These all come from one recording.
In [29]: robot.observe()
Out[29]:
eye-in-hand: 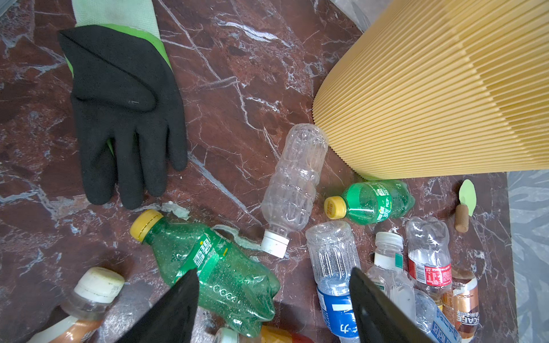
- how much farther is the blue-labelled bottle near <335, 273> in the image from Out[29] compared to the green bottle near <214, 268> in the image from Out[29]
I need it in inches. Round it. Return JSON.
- {"value_in": 2}
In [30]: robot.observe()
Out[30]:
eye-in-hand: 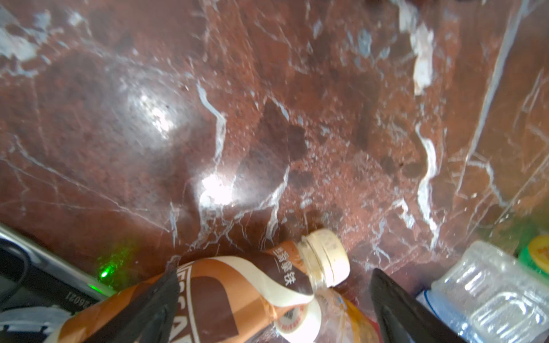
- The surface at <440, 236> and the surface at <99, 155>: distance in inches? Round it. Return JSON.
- {"value_in": 10}
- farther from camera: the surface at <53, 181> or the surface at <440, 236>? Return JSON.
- {"value": "surface at <440, 236>"}
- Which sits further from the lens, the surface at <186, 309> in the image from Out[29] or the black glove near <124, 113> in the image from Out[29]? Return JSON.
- {"value": "black glove near <124, 113> in the image from Out[29]"}
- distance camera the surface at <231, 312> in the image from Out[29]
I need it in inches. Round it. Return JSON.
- {"value_in": 7}
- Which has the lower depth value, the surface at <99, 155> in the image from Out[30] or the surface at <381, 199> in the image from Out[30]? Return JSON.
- {"value": "surface at <99, 155> in the image from Out[30]"}
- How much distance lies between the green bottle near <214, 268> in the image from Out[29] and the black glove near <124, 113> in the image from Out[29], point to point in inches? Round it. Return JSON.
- {"value_in": 7}
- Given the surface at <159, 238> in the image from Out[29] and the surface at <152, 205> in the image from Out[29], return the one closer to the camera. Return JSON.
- {"value": "surface at <159, 238> in the image from Out[29]"}
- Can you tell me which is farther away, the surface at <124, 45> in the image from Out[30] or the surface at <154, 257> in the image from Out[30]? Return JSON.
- {"value": "surface at <154, 257> in the image from Out[30]"}
